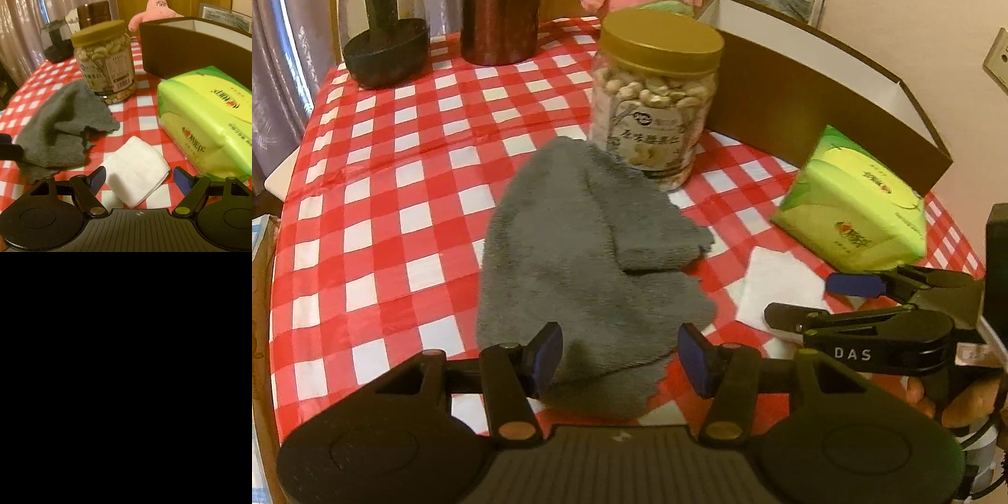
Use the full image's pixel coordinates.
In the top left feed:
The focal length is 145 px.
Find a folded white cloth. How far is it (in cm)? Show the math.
Location: (138, 170)
Edge pixels: (112, 190), (157, 149)
Size in the image = sqrt((157 - 112)**2 + (190 - 149)**2) = 61 px
True size ~ 7.6 cm
Depth = focal length * true size / size in the image = 145 * 7.6 / 61 = 18.1 cm
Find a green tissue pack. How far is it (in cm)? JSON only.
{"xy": [217, 120], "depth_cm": 10.7}
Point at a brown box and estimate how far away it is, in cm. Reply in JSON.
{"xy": [208, 52], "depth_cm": 17.9}
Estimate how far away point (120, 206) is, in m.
0.152
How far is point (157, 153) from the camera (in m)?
0.184
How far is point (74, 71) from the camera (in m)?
0.367
